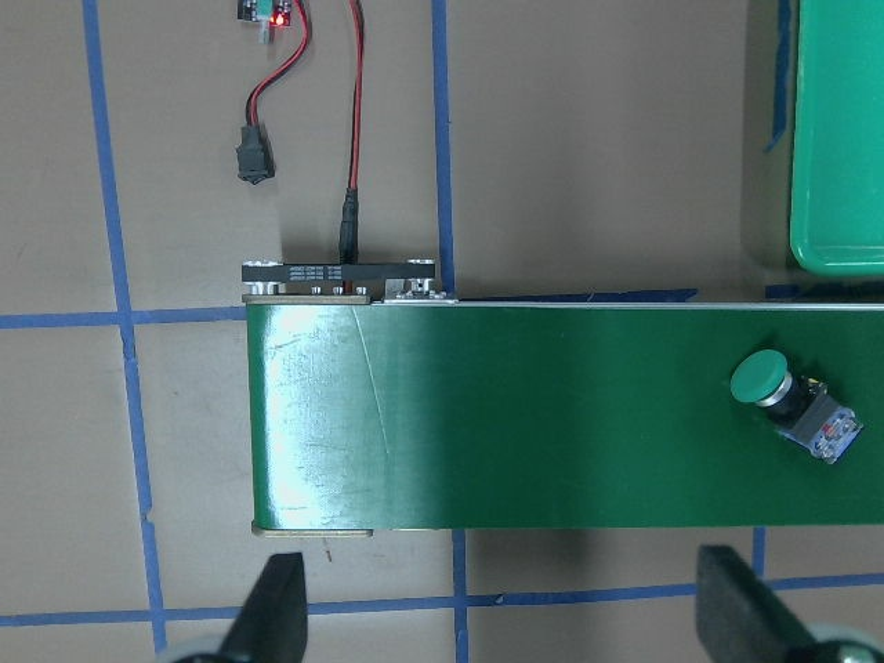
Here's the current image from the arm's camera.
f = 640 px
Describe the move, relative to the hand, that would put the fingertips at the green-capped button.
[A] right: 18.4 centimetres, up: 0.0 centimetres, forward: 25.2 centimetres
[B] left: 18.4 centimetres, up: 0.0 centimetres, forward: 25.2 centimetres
A

